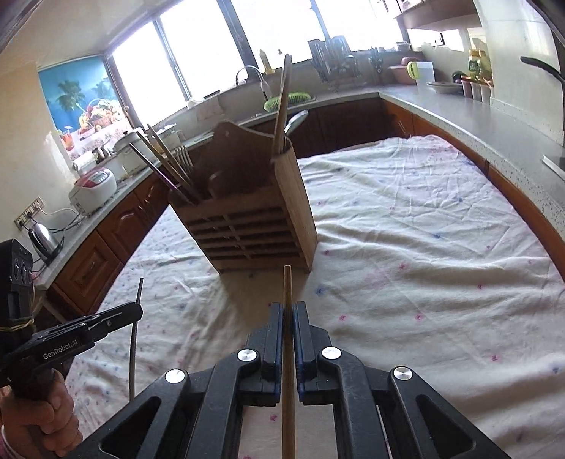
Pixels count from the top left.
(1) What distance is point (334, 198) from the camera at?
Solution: 384mm.
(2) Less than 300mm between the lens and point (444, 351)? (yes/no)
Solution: Yes.
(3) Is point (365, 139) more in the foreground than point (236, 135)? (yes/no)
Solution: No.
